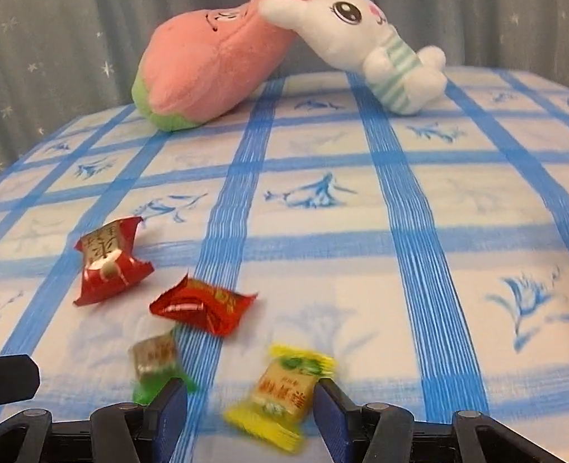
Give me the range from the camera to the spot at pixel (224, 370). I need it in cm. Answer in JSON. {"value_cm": 18.2}
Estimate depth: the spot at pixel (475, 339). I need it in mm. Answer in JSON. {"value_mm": 177}
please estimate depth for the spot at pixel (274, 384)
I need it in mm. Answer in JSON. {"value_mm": 160}
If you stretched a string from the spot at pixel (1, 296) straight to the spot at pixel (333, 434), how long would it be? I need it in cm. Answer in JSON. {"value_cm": 26.4}
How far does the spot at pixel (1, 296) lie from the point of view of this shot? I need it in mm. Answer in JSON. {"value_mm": 252}
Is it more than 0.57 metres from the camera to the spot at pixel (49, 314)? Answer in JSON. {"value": false}
